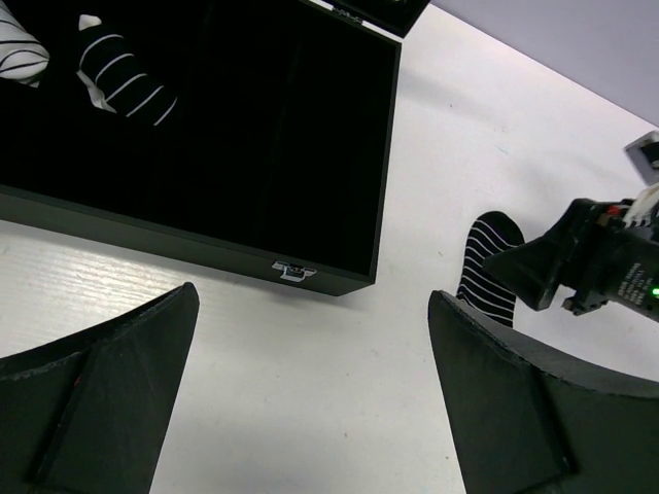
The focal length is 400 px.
how far is the sock at 119,86 off the gripper centerline, left or right in centimetres? Round it. Digits only. Positive means right. -15
How big is the sideways gap from the hand to the box at 262,185, and which way in centimetres? Round it. Digits only. Use signs: + is right. -6
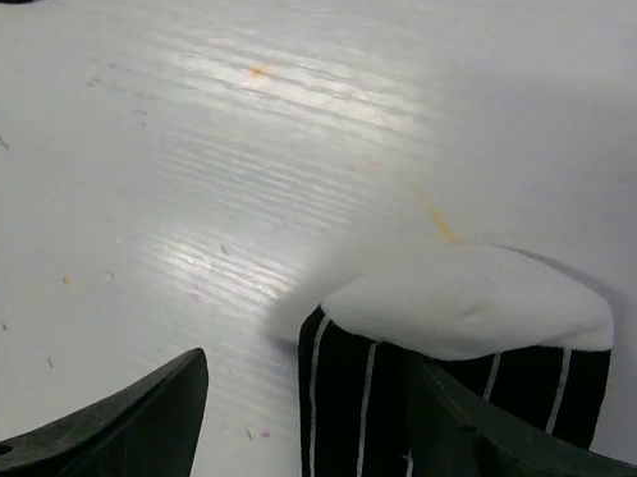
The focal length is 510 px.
how far is the sock at 508,324 off the gripper centerline, left or right in centimetres? Round it. Digits only. Use signs: + is right. 6
